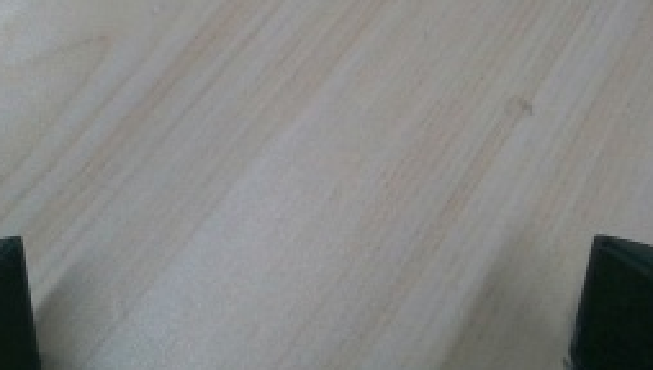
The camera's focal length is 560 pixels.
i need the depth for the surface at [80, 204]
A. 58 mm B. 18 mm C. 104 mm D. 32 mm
C
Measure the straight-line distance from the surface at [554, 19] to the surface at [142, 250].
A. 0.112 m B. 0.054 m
A
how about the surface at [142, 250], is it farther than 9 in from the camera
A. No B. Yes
A
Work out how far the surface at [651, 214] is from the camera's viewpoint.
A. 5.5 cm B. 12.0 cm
B
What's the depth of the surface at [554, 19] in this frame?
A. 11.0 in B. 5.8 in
B
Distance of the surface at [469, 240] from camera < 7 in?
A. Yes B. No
A
